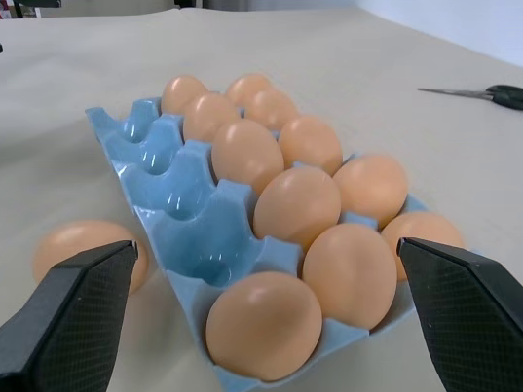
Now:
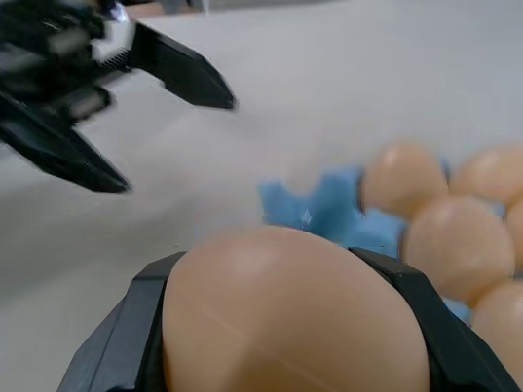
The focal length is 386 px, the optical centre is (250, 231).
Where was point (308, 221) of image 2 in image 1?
[129, 150]
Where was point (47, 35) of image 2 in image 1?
out of view
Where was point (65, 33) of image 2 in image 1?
out of view
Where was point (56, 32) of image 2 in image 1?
out of view
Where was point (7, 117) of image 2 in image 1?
out of view
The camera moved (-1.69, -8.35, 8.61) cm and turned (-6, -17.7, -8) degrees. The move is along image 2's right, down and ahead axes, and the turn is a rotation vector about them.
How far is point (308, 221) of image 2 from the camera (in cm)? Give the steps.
Same point in image 1: (129, 150)
Lens distortion: small
Without the rotation = (129, 150) rotated by (6, 17.7, 8) degrees = (265, 103)
Shift in y = 103 - 221 = -118 px
Pixels from centre = 103 - 231 = -128 px
Depth = (focal length × move down - pixels from centre × move ahead) / shift = (386 × (-8.35) - (-128) × 8.61) / (-118) = (-3223.1 - (-1102.08)) / (-118) = -2121.02 / (-118) = 18.0 cm
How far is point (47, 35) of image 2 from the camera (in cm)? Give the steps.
Same point in image 1: out of view, so can't triangulate
Depth by eye ≈ 17.0 cm
